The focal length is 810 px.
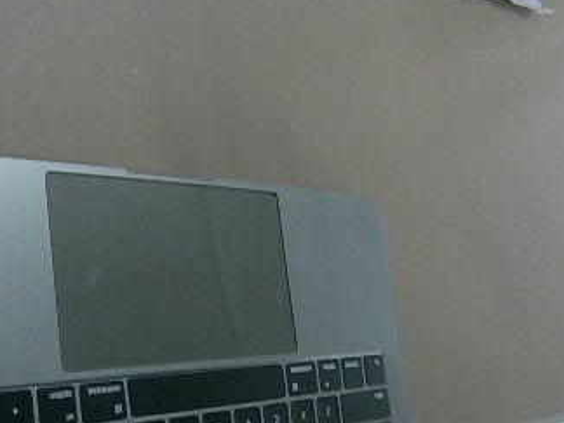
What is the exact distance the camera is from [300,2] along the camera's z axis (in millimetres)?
500

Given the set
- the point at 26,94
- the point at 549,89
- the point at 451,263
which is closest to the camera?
the point at 26,94

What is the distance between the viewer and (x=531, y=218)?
63.4cm

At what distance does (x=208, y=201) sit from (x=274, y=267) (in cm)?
5.1

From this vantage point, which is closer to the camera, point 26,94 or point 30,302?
point 30,302

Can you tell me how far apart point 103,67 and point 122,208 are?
0.071 meters

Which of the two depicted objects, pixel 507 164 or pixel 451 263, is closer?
pixel 451 263

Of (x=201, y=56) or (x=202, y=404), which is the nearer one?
(x=202, y=404)

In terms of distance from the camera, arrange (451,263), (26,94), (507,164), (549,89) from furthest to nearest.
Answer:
(549,89), (507,164), (451,263), (26,94)

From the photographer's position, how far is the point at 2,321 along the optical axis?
311 millimetres

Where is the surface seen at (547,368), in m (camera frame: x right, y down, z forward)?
(0.193, 0.115, 0.600)

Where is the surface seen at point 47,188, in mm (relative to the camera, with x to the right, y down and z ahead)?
(-99, -10, 339)

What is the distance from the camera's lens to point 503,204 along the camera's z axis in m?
0.610

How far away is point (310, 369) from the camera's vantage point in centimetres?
42.0

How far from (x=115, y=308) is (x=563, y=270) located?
1.373 ft

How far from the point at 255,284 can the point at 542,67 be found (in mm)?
402

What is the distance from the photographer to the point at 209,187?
1.320 ft

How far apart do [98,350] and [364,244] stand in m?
0.192

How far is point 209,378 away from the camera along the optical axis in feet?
1.223

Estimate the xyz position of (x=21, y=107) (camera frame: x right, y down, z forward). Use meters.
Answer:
(-0.113, -0.045, 0.349)

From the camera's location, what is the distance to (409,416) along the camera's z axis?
48.1 centimetres

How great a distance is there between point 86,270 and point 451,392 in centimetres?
27.2

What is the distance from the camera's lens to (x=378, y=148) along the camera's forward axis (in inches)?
20.47
